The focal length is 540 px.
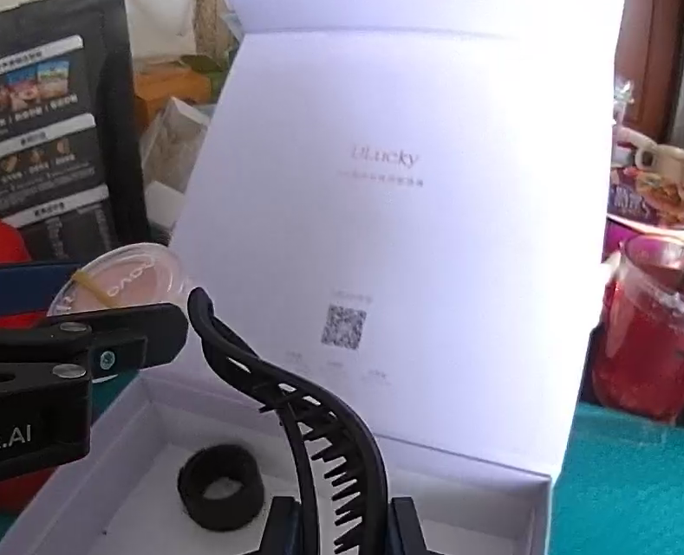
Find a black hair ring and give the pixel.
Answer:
(220, 488)

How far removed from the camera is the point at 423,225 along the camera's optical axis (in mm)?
252

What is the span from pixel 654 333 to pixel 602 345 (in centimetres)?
5.0

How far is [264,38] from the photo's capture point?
315 mm

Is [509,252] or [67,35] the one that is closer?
[509,252]

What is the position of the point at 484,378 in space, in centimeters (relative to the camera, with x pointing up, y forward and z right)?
(-4.3, 22.6, 6.3)

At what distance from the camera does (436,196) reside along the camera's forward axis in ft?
0.833

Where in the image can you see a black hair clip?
[307, 428]

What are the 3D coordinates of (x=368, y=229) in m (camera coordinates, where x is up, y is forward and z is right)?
(0.023, 0.259, 0.013)

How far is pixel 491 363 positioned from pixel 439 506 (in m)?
0.078

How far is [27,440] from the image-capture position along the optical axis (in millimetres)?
86

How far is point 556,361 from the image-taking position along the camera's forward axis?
0.220 meters

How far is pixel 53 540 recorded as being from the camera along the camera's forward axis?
21.0cm

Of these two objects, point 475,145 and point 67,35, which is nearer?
point 475,145

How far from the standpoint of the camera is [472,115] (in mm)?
261

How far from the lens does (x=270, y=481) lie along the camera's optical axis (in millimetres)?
272

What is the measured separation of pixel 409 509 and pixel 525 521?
160 millimetres

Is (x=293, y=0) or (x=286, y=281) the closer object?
(x=286, y=281)

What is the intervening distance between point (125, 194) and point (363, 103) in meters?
0.167
